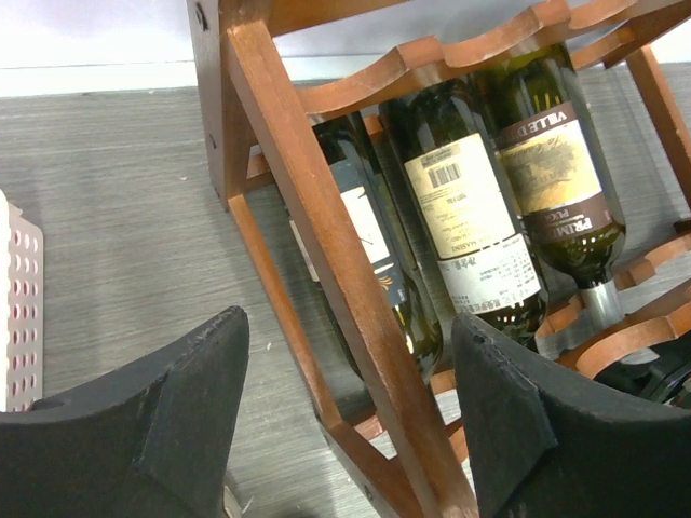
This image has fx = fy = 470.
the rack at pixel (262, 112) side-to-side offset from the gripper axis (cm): 2.4 left
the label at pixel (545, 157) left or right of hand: right
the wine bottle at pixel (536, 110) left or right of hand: right
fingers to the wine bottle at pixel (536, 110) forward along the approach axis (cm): 23.5
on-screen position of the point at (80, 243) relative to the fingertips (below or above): above
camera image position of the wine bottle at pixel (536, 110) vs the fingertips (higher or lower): higher
